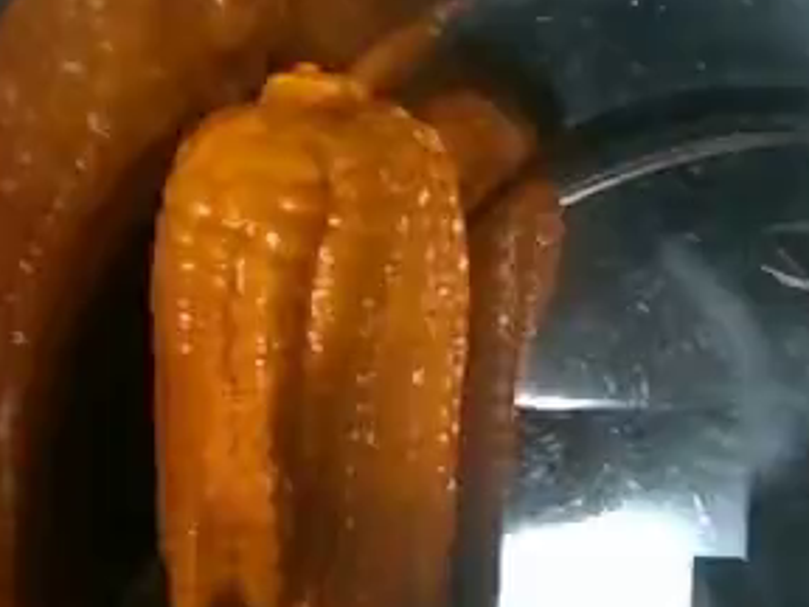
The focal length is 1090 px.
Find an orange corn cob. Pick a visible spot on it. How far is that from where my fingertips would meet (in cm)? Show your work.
Where the fingertips would meet: at (435, 582), depth ≈ 15.6 cm
Orange corn cob: at (313, 240), depth ≈ 12.4 cm
Ahead = object depth - fingertip depth = 12.4 - 15.6 = -3.2 cm
Right of the fingertips ≈ -1.2 cm
Down from the fingertips ≈ -5.0 cm
Straight-line distance = sqrt(ahead^2 + right^2 + down^2) = sqrt((-3.2)^2 + (-1.2)^2 + (-5.0)^2) = 6.1 cm
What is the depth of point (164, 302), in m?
0.123
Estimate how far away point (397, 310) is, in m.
0.134
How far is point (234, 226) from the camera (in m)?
0.122
